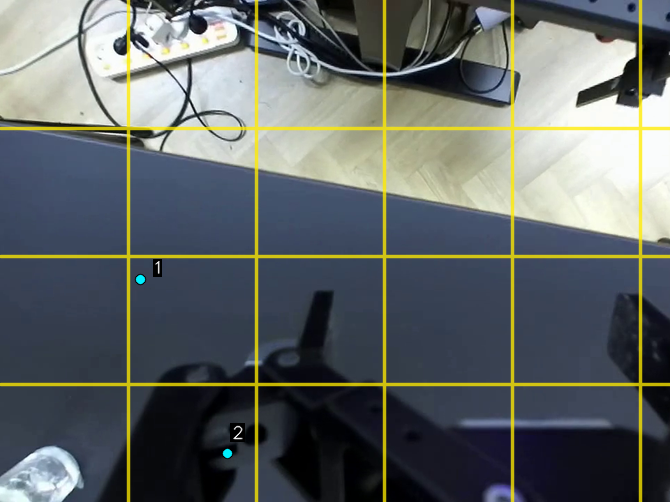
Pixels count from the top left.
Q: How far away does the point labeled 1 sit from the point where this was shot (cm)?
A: 46.3 cm.
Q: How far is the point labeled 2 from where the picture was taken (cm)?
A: 11.5 cm.
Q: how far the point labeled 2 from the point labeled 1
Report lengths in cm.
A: 37.7 cm.
